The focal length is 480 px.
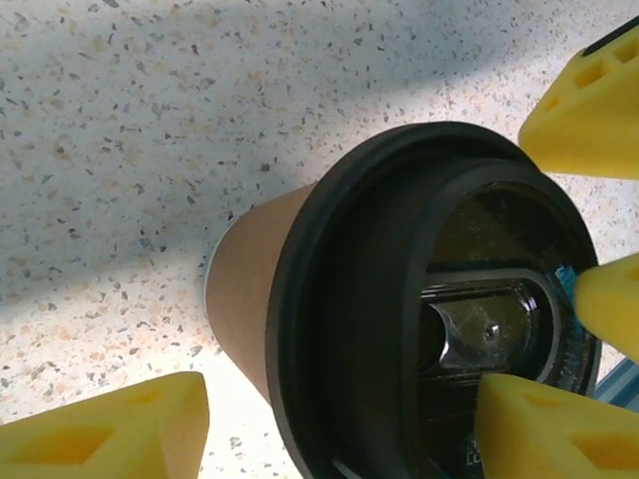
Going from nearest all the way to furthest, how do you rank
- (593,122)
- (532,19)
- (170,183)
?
1. (593,122)
2. (170,183)
3. (532,19)

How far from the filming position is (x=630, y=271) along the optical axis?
9.6cm

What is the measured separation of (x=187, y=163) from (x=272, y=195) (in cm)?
3.4

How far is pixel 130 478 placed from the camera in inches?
2.52

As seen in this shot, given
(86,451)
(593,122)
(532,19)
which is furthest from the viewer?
(532,19)

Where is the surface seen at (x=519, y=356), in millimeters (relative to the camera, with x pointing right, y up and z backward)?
(43, -25, -104)

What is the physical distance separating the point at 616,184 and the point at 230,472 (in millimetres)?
283

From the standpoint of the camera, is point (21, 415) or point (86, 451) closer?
point (86, 451)

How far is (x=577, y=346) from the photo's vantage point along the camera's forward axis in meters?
0.112

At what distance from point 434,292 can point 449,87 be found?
167mm

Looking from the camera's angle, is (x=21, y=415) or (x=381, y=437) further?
(x=21, y=415)

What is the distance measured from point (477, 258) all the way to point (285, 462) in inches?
5.26

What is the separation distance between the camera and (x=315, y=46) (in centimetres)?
19.2

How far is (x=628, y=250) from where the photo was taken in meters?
0.313

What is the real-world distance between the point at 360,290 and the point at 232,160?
0.108 meters

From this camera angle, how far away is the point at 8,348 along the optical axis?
14.4cm

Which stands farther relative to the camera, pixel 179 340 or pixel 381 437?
pixel 179 340

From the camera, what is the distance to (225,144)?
0.572ft

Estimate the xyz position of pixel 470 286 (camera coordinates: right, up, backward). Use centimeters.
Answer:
(3.0, -0.9, -9.5)

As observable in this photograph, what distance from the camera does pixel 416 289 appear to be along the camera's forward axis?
3.03 inches

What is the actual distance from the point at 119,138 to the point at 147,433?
0.113m

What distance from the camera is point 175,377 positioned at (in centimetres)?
8.7

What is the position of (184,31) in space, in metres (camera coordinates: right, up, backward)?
(-0.047, 0.072, -0.166)
